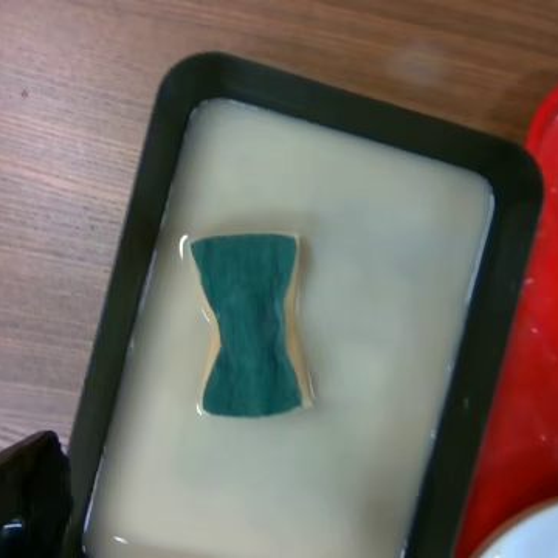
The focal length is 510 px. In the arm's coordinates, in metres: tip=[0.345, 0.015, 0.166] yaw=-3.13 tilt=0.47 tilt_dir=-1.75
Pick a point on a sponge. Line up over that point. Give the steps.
Sponge: pixel (254, 386)
Spot straight below the gripper: (288, 349)
Error right in the image ≈ -0.016 m
Error up in the image ≈ -0.016 m
Image right, in the arm's axes = (cos(yaw), sin(yaw)) = (cos(-3.13), sin(-3.13)) = (-1.000, -0.012)
Image up, in the arm's axes = (-sin(yaw), cos(yaw)) = (0.012, -1.000)
Move = error right × image right + error up × image up = -0.016 × (-1.000, -0.012) + (-0.016) × (0.012, -1.000) = (0.016, 0.016) m
Target = tip + move = (0.345, 0.015) + (0.016, 0.016) = (0.361, 0.031) m
Distance to move = √(0.016² + 0.016²) = 0.023 m
Already lined up (within 0.02 m)? 0.023 ≥ 0.02, so no
